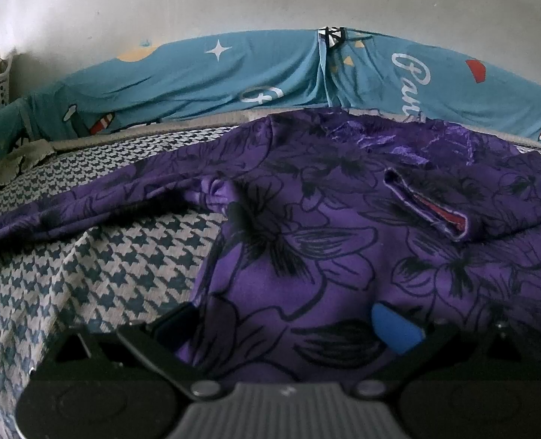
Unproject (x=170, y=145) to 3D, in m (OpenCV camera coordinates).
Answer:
(-0.147, -0.110, 0.382)

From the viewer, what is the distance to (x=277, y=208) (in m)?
0.22

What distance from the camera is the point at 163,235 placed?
21.9 cm

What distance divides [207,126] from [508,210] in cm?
45.0

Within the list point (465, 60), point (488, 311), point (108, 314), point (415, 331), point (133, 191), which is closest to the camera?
point (415, 331)

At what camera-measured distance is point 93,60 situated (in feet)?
1.61

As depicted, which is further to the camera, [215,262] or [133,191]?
[133,191]

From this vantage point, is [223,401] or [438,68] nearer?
[223,401]

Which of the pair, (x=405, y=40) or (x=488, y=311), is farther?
(x=405, y=40)

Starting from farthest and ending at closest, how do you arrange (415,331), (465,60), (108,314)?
(465,60)
(108,314)
(415,331)

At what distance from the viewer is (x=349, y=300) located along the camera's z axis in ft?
0.46

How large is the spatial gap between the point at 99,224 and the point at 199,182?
0.336 feet

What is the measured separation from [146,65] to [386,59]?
45.2 centimetres

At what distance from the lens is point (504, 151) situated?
1.033 feet

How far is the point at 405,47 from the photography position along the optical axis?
41.6cm

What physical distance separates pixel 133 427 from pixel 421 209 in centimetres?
22.6

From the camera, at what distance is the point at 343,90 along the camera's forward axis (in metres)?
0.44

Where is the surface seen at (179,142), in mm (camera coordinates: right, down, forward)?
(-137, -117, 394)

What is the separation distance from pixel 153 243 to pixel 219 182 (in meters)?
0.07

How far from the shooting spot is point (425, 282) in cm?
14.2

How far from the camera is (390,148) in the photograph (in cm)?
29.9

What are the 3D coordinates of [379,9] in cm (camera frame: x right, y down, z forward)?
(21.9, -45.4, 43.6)

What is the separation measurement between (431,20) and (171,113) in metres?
0.60
